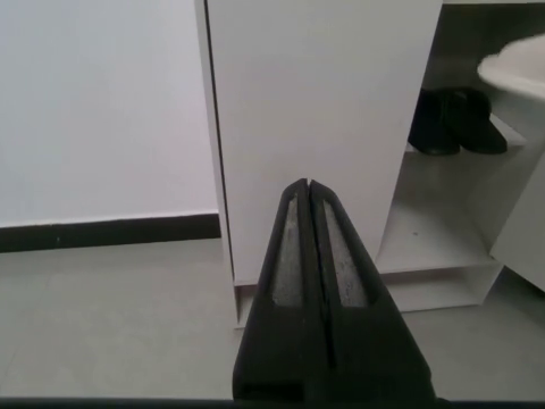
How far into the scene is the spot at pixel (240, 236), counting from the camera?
52.6 cm.
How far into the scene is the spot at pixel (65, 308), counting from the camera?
72.3 cm.
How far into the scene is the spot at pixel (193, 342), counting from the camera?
67.1 cm.
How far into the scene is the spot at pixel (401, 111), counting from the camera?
44.0 cm.
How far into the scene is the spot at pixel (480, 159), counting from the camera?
67.5 cm.
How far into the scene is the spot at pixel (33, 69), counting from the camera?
60.8 cm.
